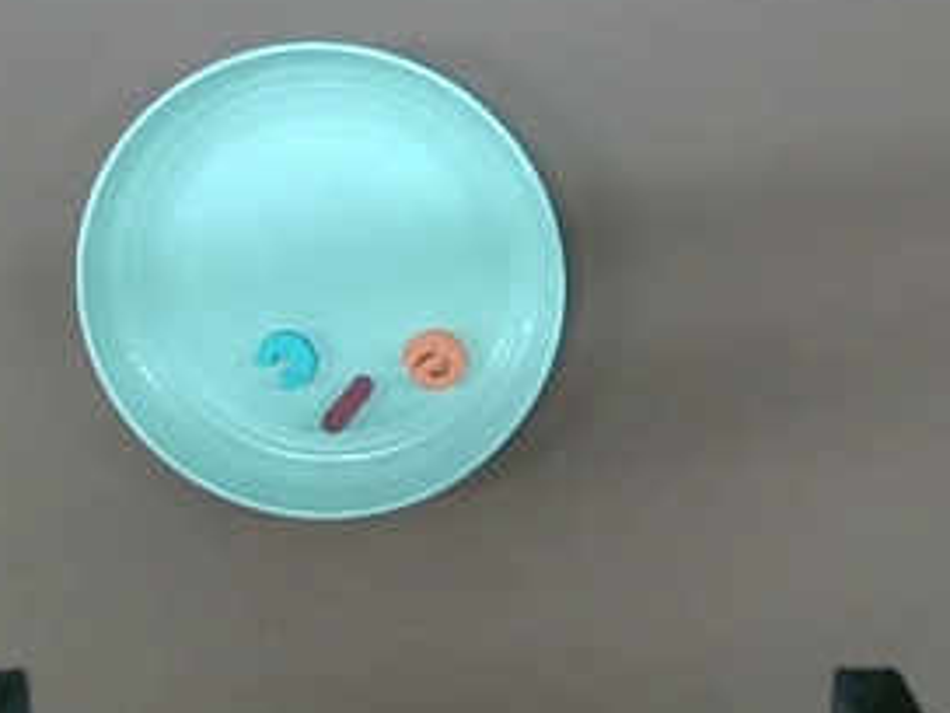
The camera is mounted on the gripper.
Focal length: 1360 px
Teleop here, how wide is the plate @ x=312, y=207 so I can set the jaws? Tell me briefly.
The width across the plate @ x=312, y=207 works out to 19.7 centimetres.
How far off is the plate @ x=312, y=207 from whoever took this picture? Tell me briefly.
From the lens, the plate @ x=312, y=207 is about 56.4 centimetres away.
